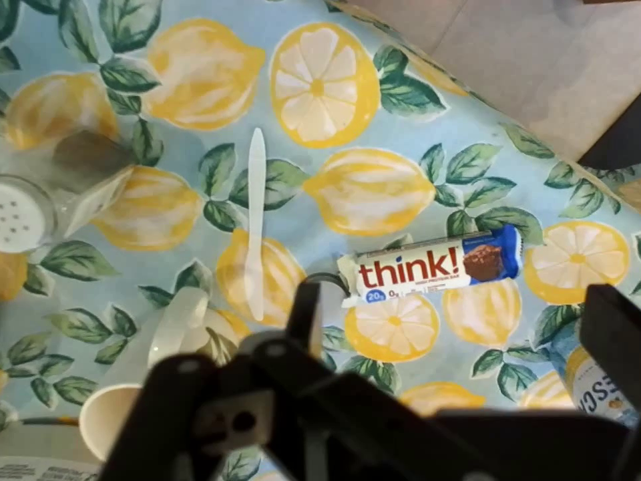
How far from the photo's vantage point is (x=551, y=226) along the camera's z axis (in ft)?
1.149

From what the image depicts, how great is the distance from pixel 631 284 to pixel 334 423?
367mm

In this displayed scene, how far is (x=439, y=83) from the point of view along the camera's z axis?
31.8 centimetres

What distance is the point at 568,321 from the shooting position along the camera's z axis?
1.254 ft

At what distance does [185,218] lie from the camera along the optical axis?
375mm

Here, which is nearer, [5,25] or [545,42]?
[5,25]

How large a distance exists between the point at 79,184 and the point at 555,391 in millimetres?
400

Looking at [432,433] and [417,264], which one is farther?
[417,264]

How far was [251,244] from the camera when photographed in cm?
37.9

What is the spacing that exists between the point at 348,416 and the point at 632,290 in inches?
14.52

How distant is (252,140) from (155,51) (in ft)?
0.267

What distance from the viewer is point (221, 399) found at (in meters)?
0.111

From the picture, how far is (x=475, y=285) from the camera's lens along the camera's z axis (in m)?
0.378

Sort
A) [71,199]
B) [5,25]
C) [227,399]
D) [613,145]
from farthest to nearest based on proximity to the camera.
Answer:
[613,145]
[5,25]
[71,199]
[227,399]

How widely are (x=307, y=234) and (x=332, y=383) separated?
0.280 m

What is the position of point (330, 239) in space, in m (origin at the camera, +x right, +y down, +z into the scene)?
(0.008, -0.001, 0.373)

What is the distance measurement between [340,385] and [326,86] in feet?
0.864

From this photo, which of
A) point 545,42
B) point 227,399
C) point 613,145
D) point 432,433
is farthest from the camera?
point 613,145

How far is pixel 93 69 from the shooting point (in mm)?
336

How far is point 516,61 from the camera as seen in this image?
102.7 cm

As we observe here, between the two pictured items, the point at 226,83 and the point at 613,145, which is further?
the point at 613,145

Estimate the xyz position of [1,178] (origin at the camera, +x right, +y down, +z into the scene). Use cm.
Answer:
(-16.1, -3.1, 26.4)

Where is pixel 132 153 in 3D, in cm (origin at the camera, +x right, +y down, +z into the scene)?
(-13.1, -6.1, 35.8)
